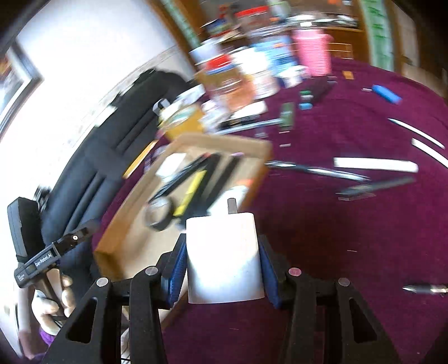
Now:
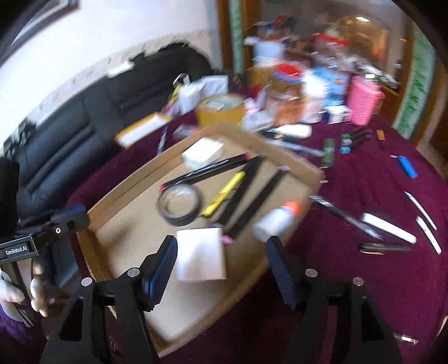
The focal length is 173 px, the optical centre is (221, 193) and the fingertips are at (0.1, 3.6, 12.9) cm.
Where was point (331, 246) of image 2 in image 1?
[301, 204]
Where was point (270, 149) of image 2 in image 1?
[220, 140]
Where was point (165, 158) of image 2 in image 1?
[145, 181]
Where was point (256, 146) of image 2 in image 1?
[210, 143]
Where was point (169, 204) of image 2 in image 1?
[152, 216]
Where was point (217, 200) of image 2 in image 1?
[186, 200]
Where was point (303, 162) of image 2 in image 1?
[249, 139]
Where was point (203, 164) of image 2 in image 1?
[173, 175]
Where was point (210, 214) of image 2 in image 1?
[181, 213]
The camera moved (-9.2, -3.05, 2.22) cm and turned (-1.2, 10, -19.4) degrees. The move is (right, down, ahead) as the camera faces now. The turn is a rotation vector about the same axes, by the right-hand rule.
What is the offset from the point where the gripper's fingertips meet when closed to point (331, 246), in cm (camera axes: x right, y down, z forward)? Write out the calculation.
Match in image 1: (301, 204)
Lens distortion: too large to triangulate
Depth: about 18.4 cm
Right of the camera: about 14.4 cm
Down from the camera: about 7.0 cm
Offset = (right, down, depth) - fingertips = (14.4, 7.0, 18.4) - (0.1, 3.6, 12.9) = (14.3, 3.4, 5.5) cm
Between the fingers? no
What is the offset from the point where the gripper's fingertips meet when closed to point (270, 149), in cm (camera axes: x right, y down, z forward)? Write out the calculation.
Match in image 1: (220, 140)
Lens distortion: small
With the camera's turn undone = (220, 140) rotated by (1.2, -10, 19.4) degrees = (209, 133)
Disparity in x = 209 - 270 = -61 px
Pixels from centre = 209 - 221 = -12 px
Depth = (focal length * move right - pixels from centre * move ahead) / disparity = (173 * (-9.2) - (-12) * 2.22) / (-61) = (-1591.6 - (-26.64)) / (-61) = -1564.96 / (-61) = 25.7 cm
Right of the camera: about 7.6 cm
Down from the camera: about -6.9 cm
Offset = (right, down, depth) - fingertips = (7.6, -6.9, 25.7) - (0.1, 3.6, 12.9) = (7.5, -10.5, 12.8) cm
Between the fingers? no
